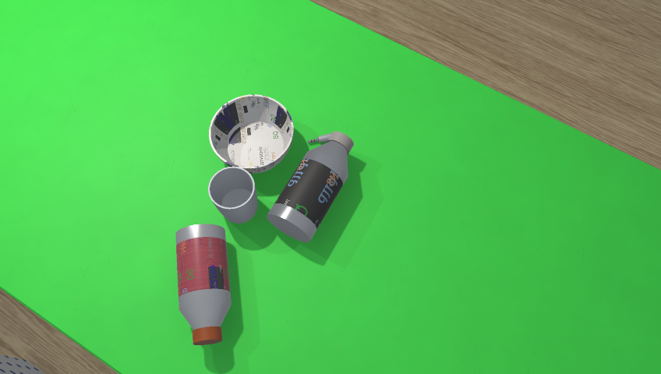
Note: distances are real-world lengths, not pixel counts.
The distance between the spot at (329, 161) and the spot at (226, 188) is 13 centimetres.
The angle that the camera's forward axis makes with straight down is 24 degrees.
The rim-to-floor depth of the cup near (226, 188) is 5 centimetres.
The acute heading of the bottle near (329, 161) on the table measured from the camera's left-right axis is 61 degrees.
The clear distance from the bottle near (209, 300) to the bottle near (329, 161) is 5 centimetres.
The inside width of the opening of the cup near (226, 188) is 5 centimetres.
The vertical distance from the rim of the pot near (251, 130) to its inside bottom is 4 centimetres.
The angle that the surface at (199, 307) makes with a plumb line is 59 degrees.
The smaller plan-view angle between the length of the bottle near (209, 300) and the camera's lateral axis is 81 degrees.
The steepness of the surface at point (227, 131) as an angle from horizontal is 65 degrees.
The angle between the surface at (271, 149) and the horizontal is 0 degrees.
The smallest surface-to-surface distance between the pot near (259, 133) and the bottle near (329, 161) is 2 centimetres.
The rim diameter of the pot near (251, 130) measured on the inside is 10 centimetres.
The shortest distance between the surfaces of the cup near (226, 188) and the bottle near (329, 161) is 2 centimetres.
